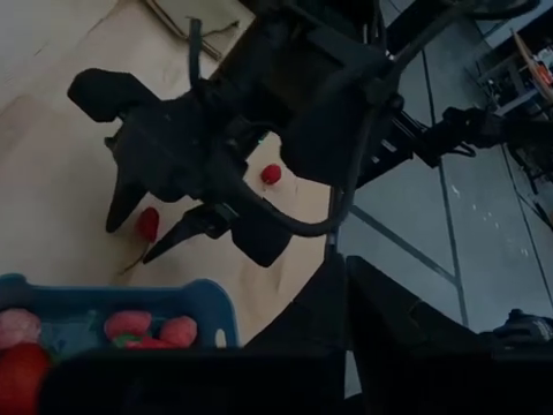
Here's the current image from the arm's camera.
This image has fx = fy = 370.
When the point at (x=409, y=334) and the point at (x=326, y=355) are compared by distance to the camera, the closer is the point at (x=326, y=355).
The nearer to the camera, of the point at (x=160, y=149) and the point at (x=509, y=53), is the point at (x=160, y=149).
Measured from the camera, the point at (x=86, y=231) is 30.7 centimeters away.
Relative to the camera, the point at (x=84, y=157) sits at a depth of 33.3 centimeters.
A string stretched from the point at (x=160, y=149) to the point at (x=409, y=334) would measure 18.7 centimeters.
